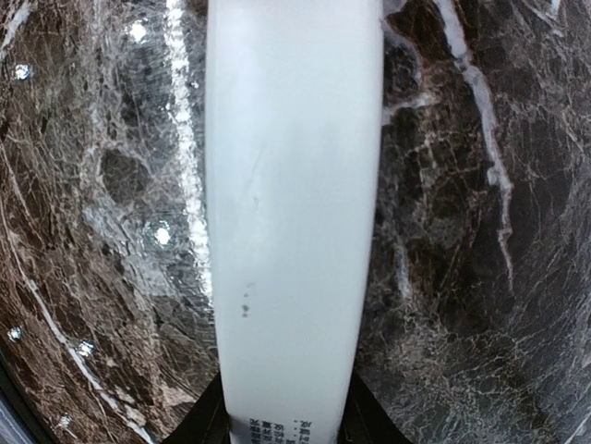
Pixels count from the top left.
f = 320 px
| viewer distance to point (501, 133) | 0.067 m |
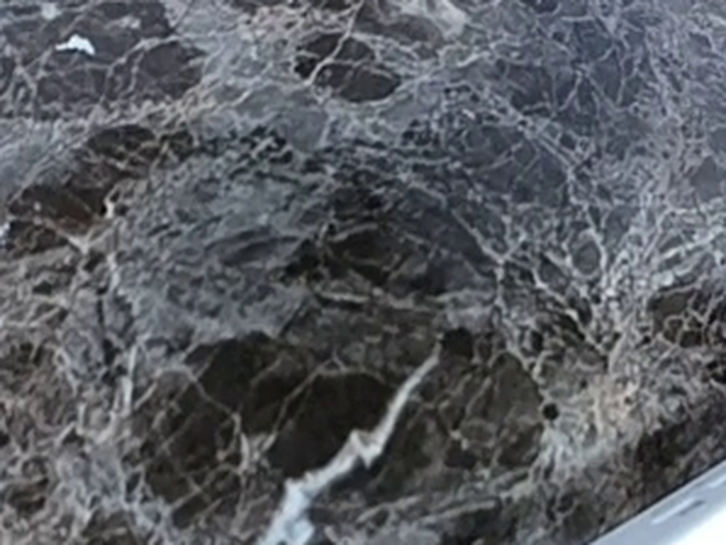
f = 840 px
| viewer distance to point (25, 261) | 0.114 m |
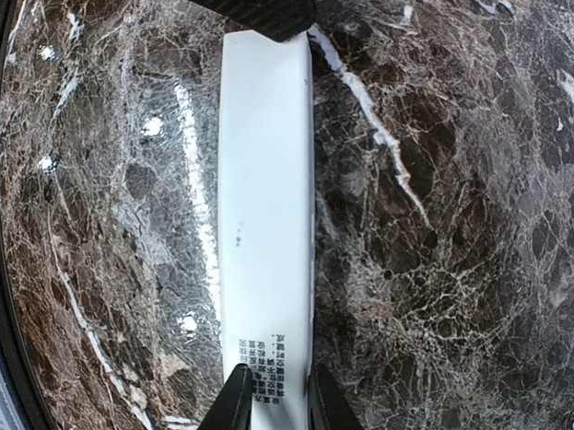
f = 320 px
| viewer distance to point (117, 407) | 0.135 m |
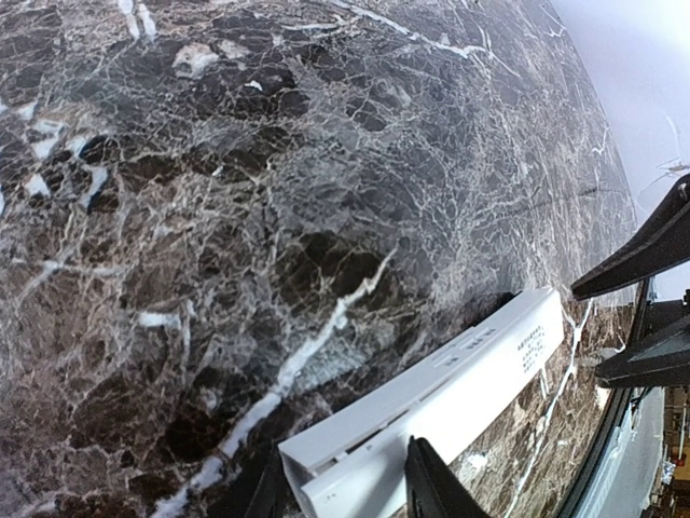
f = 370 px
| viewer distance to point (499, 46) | 0.237 m |
